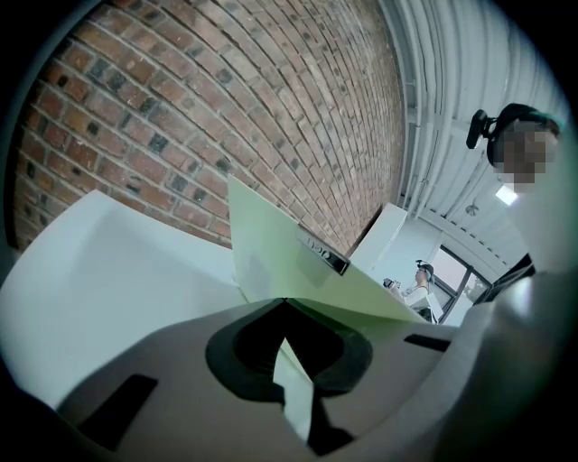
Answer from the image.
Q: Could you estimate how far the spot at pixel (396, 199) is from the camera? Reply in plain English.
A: Maybe 205.8 cm.
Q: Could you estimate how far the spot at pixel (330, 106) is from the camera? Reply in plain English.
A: Maybe 43.3 cm.
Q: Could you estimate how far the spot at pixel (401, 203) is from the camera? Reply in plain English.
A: Maybe 213.7 cm.
